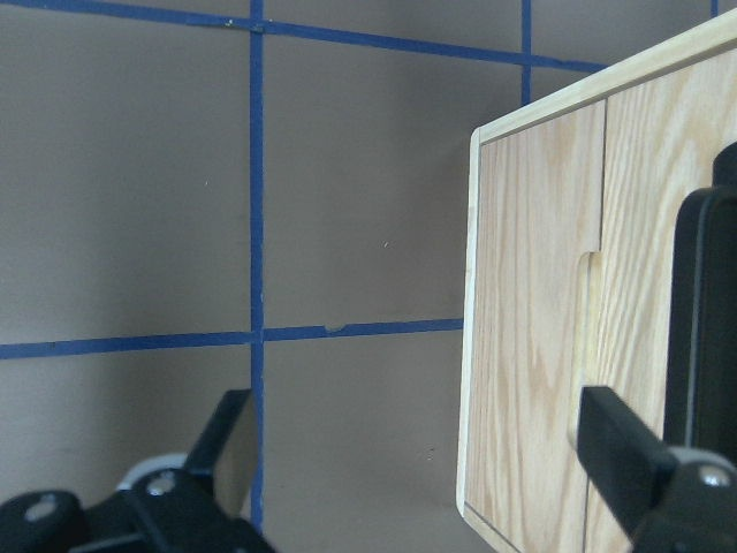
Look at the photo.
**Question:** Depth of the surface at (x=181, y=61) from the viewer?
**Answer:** ~0.392 meters

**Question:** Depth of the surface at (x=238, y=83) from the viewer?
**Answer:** ~0.405 meters

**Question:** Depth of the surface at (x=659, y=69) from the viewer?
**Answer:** ~0.282 meters

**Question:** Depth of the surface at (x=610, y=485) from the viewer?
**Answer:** ~0.124 meters

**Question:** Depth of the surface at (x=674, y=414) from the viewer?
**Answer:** ~0.229 meters

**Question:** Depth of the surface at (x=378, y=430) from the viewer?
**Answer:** ~0.453 meters

